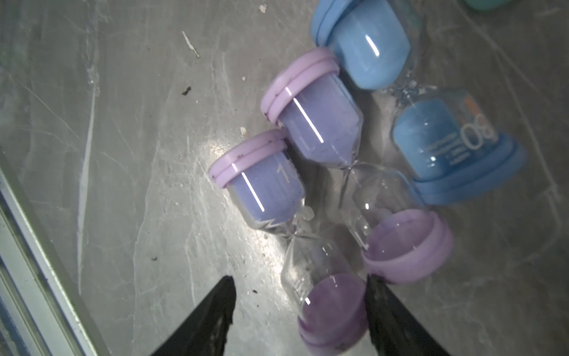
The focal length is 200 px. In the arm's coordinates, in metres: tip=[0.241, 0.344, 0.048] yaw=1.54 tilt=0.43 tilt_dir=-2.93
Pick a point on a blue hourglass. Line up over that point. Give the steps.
Blue hourglass: pixel (455, 147)
Spot straight below the gripper: (301, 278)
Error right in the picture ≈ 0.063 m
Error up in the picture ≈ 0.062 m
Picture right, in the arm's axes = (cos(yaw), sin(yaw)) = (cos(1.54), sin(1.54)) = (0.031, 1.000)
Picture up, in the arm's axes = (-sin(yaw), cos(yaw)) = (-1.000, 0.031)
Move = error right × picture right + error up × picture up = 0.063 × (0.031, 1.000) + 0.062 × (-1.000, 0.031) = (-0.060, 0.065) m
Target = tip + move = (0.241, 0.344) + (-0.060, 0.065) = (0.181, 0.409) m
Length of the move = √((-0.060)² + 0.065²) = 0.088 m
Lined up already (within 0.02 m)? 0.088 ≥ 0.02, so no
